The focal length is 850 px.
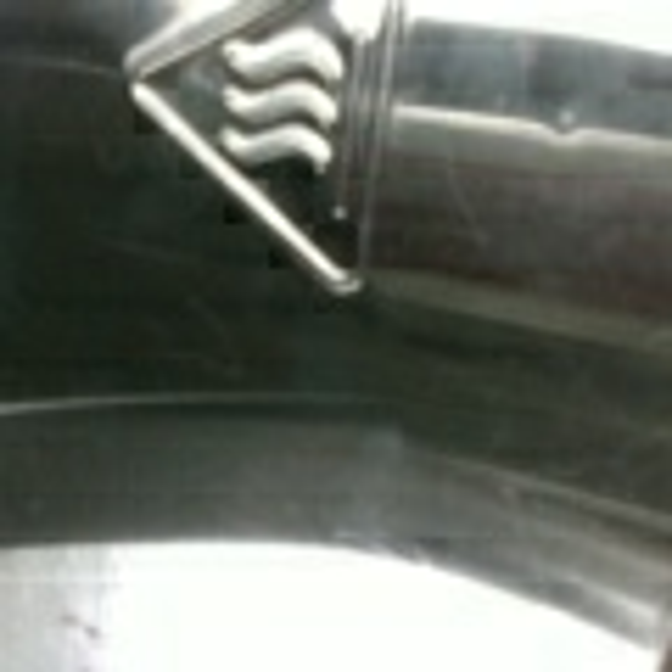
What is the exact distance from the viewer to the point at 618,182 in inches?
3.06

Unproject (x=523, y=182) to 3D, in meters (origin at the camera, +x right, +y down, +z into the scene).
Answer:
(0.015, -0.017, 0.080)

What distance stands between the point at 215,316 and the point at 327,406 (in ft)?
0.054

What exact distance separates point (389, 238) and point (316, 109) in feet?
0.048

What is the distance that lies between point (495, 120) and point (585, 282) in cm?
1.8

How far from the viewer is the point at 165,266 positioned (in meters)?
0.097

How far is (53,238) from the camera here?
0.101 meters

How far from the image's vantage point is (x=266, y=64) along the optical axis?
86 mm

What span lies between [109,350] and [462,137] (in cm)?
5.0

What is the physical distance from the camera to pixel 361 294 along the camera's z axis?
0.090 metres

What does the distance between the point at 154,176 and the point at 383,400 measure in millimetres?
36

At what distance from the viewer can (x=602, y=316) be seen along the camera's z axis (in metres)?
0.082

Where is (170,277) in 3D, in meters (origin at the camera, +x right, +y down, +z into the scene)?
(-0.022, -0.010, 0.097)

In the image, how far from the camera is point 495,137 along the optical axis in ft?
0.263

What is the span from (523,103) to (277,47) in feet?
0.083

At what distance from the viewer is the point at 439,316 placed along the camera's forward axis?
0.287 ft

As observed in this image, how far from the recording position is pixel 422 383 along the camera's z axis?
9.0 cm

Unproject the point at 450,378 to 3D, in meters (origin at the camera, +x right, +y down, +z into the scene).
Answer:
(0.009, 0.002, 0.089)
